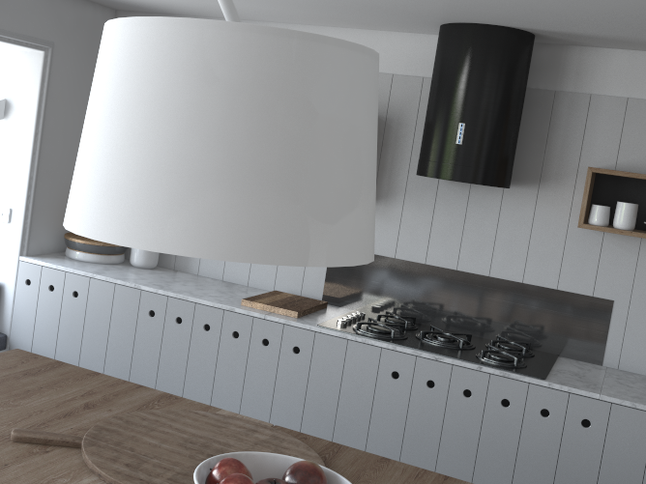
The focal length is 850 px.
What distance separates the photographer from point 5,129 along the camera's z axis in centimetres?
438

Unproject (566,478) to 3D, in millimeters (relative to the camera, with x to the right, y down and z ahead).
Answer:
(946, 922, 3488)

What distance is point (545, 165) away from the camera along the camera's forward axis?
400 cm

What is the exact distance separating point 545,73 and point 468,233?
81 cm

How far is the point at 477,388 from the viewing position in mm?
3586

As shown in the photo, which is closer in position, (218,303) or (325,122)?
(325,122)

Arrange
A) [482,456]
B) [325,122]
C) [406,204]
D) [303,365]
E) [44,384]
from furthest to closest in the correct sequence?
[406,204]
[303,365]
[482,456]
[44,384]
[325,122]

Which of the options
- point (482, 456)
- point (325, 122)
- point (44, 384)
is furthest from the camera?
point (482, 456)

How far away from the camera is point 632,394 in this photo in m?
3.52

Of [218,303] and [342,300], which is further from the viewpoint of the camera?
[342,300]

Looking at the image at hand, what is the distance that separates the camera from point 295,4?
376 cm

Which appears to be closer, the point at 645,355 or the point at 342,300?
the point at 645,355

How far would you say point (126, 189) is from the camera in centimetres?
104

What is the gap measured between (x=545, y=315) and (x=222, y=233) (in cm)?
324

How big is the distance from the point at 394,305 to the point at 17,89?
224cm

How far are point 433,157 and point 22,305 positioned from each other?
7.39 ft

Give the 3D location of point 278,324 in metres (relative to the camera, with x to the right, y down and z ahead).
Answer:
(-0.20, 0.37, 3.88)

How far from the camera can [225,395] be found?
157 inches

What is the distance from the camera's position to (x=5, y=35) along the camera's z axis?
395 centimetres

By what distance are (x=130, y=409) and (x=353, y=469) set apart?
639 millimetres

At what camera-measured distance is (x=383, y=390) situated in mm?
3727

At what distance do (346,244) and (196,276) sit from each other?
3.57 m

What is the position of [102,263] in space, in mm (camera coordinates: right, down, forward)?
(-1189, 116, 4529)
